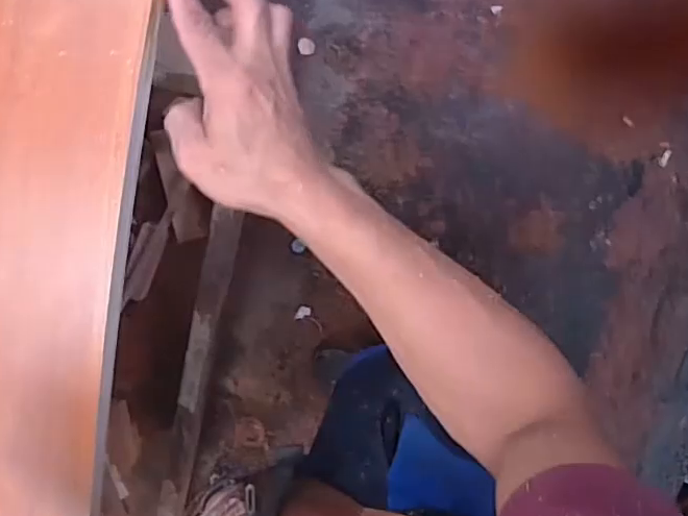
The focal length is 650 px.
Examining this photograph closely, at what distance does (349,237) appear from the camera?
378mm

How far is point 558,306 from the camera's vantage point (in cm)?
123.9

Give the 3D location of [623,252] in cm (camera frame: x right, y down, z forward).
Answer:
(55.6, -0.5, 118.7)

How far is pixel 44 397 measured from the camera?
429mm

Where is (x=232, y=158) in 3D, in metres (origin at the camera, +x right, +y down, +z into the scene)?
(-0.063, -0.057, 0.361)

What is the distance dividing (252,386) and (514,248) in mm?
650

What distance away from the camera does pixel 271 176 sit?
1.208ft

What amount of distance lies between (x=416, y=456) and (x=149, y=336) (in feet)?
3.535

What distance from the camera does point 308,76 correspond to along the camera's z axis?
1277 millimetres

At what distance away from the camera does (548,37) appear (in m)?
1.135

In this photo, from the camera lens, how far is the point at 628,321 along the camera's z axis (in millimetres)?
1196

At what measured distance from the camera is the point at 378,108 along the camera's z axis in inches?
49.63

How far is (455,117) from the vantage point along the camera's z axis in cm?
122.9

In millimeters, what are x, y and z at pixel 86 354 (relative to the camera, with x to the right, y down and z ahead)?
(-172, 67, 406)
